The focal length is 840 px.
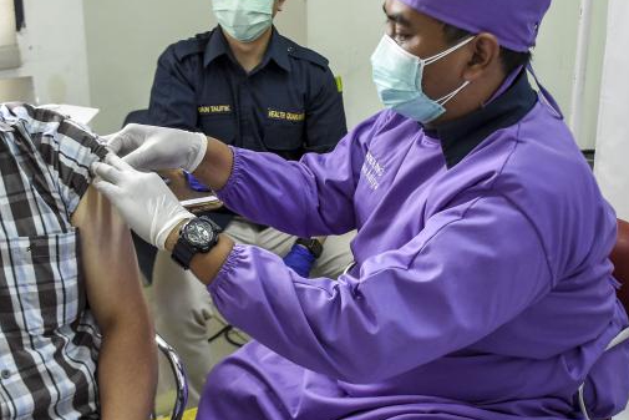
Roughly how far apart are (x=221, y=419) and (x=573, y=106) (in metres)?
1.36

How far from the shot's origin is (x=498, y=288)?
1.35m

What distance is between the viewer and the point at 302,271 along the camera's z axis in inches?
105

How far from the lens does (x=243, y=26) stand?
8.97ft

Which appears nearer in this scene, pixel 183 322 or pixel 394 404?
pixel 394 404

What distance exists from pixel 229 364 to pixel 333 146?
1296mm

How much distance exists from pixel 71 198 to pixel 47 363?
29cm

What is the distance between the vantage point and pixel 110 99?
12.0ft

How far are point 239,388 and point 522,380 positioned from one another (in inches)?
21.4

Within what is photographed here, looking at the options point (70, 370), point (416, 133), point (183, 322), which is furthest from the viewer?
point (183, 322)

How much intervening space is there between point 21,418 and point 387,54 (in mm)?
926

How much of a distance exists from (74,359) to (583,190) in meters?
0.93

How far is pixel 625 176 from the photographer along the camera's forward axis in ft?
6.60

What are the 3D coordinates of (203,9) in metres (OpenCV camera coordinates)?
(-0.50, -0.90, 3.80)

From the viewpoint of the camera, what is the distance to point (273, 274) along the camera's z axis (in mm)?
1379

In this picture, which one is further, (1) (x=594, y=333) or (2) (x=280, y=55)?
(2) (x=280, y=55)

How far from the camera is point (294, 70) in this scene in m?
2.89

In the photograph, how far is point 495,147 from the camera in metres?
1.48

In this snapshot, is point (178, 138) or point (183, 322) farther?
point (183, 322)

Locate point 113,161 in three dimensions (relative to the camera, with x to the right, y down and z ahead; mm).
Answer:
(-368, -89, 1516)

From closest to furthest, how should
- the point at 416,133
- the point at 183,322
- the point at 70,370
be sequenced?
the point at 70,370 → the point at 416,133 → the point at 183,322

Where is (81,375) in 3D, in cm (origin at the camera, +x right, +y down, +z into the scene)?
(-41, 29, 143)

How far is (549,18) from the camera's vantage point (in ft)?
13.8
